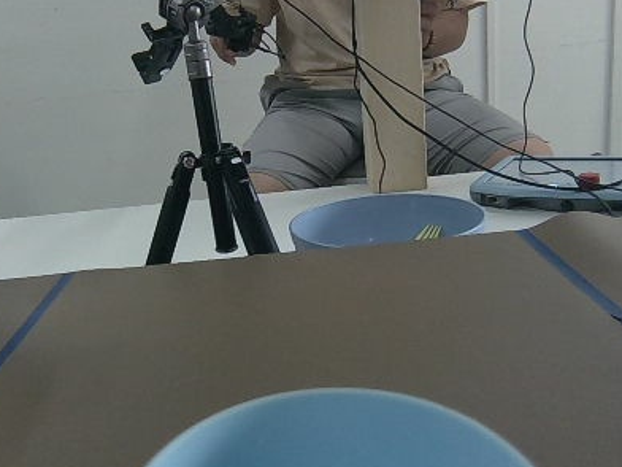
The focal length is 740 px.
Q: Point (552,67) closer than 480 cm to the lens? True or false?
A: true
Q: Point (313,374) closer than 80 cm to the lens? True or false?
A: true
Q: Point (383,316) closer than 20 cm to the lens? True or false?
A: false
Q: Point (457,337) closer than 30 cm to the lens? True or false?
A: false
